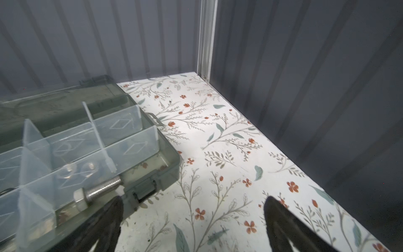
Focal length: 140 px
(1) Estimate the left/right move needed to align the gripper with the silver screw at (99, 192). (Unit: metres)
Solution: left 0.119
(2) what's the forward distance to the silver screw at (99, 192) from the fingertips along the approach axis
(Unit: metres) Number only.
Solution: 0.064
